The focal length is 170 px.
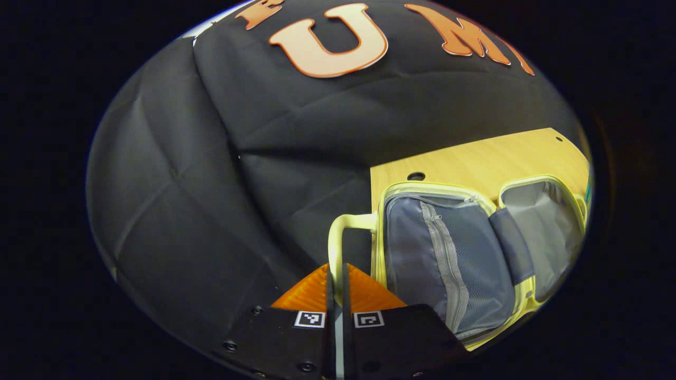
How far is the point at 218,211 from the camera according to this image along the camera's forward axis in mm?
374

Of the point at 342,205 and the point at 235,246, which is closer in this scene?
the point at 235,246

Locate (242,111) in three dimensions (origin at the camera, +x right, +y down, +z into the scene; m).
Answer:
(-0.326, -0.319, 0.448)

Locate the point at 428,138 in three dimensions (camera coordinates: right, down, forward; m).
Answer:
(0.306, -0.209, 0.483)

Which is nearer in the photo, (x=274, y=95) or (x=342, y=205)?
(x=274, y=95)

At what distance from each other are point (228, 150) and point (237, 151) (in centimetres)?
5.5

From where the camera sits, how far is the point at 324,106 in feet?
1.452

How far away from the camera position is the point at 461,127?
42.4cm

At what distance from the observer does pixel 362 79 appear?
0.373m

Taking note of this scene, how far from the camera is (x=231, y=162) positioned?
1.485 feet

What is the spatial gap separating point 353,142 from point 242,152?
387 millimetres

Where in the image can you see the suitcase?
[449, 253]

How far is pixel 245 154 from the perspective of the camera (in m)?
0.518

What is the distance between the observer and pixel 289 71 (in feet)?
1.187

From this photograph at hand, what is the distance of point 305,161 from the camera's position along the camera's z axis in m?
0.565

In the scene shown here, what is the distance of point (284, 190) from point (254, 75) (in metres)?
0.473

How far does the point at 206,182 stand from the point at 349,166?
0.470 metres
